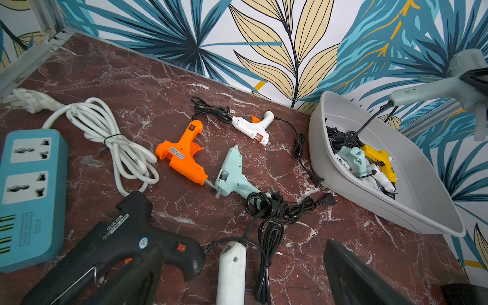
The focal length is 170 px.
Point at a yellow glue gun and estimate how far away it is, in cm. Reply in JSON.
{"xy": [380, 157], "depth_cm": 56.3}
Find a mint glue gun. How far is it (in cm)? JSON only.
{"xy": [231, 181], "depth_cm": 32.2}
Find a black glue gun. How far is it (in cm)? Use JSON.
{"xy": [117, 240], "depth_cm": 20.7}
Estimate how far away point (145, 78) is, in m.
0.398
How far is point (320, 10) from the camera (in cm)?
40.6
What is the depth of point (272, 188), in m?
0.362
